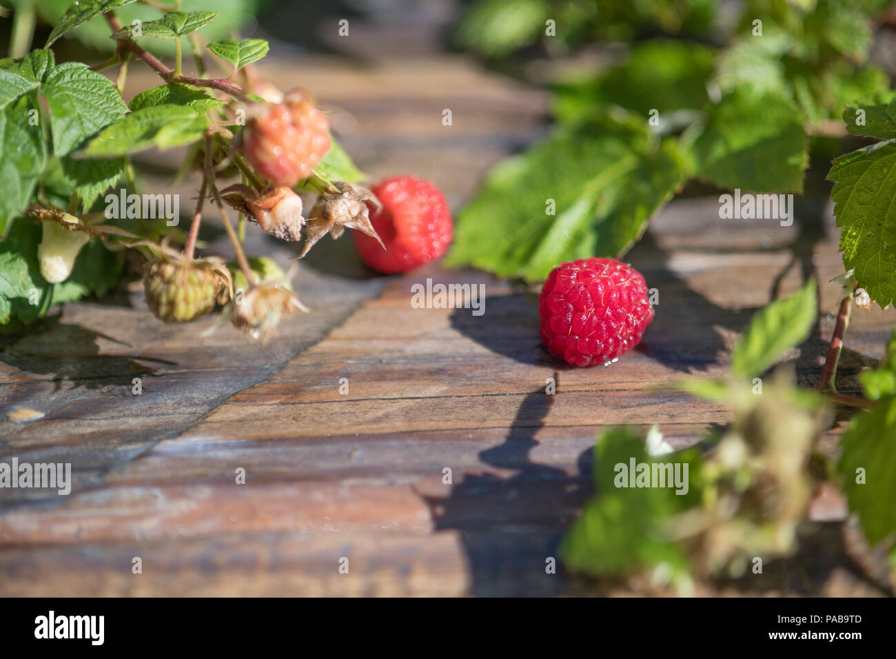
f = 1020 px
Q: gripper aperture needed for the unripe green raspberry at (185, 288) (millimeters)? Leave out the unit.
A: 14
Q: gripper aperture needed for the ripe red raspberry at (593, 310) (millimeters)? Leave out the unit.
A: 19
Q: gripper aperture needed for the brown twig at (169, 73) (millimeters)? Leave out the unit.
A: 2
